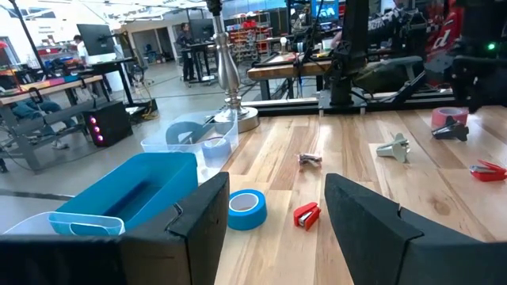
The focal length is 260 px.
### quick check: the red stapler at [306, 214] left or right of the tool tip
Right

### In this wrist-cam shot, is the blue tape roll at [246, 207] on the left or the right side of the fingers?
Left

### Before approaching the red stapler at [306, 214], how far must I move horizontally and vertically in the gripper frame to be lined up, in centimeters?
Right 5.9 cm, down 15.2 cm

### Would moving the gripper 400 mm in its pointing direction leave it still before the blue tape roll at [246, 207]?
No

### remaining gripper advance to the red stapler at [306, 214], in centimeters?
Roughly 20.0 cm

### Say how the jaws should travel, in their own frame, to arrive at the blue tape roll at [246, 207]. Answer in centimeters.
Left 2.4 cm, down 15.7 cm, forward 22.2 cm

